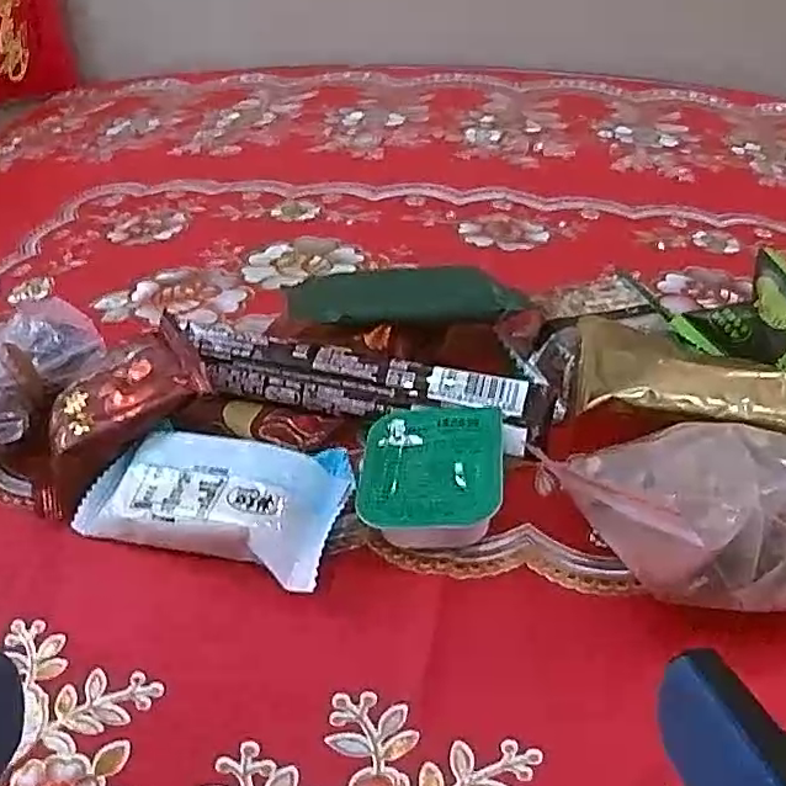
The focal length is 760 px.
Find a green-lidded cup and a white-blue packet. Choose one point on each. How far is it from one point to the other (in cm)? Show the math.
Green-lidded cup: pixel (430, 468), depth ~ 23.0 cm
White-blue packet: pixel (214, 505), depth ~ 22.2 cm
Gap in the image plane ~ 6.5 cm
Depth gap = 23.0 - 22.2 = 0.8 cm
Distance = sqrt(gap in the image plane**2 + depth gap**2) = sqrt(6.5**2 + 0.8**2) = 6.5 cm
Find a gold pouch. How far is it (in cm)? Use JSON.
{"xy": [781, 401], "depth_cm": 22.4}
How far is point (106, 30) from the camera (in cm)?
71.3
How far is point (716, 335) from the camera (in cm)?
26.9
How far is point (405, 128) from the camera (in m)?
0.518
